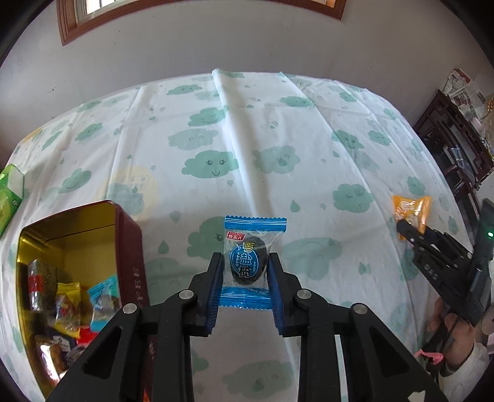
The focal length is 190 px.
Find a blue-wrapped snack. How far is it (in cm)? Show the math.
Position in the image: (249, 237)
Edge pixels: (250, 308), (255, 217)
Size in the image = √((255 − 250)² + (308 − 217)²) = 91 px
True size ≈ 5.7 cm
Distance = focal length × true size ÷ size in the image = 190 × 5.7 ÷ 91 = 11.9 cm
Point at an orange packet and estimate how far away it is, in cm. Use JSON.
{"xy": [409, 210], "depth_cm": 18.6}
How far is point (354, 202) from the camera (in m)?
0.214
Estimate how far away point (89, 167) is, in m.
0.204
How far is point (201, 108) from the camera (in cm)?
27.2
